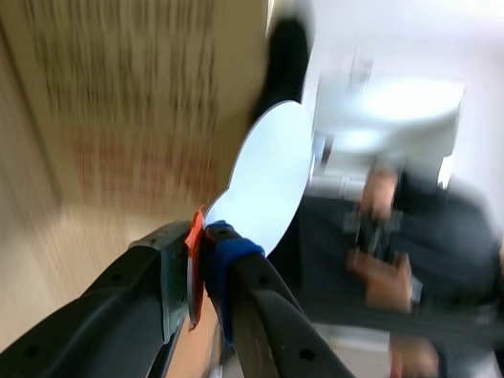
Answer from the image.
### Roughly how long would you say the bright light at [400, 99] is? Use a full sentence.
In the real world, the longest dimension of the bright light at [400, 99] is about 2.2 ft.

